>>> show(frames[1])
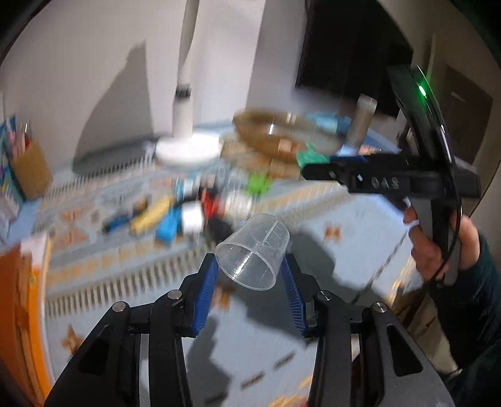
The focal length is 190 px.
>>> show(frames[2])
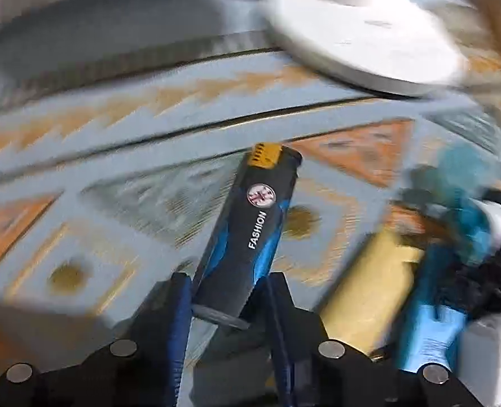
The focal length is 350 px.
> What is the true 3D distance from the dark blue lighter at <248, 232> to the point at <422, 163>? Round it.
11cm.
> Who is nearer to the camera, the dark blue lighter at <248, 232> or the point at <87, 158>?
The dark blue lighter at <248, 232>.
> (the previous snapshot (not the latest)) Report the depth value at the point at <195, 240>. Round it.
25cm.
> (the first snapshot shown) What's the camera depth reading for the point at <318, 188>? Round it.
37cm.
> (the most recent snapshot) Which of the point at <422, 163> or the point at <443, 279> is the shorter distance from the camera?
The point at <443, 279>.
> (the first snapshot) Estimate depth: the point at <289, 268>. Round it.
10cm.
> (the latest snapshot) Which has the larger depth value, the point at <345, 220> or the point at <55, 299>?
The point at <345, 220>.
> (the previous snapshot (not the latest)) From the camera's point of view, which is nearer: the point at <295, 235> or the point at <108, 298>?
The point at <108, 298>.
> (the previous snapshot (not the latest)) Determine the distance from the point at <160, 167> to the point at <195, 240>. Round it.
20cm.
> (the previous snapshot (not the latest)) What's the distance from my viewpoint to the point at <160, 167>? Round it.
35cm.
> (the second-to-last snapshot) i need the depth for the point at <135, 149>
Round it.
40cm.
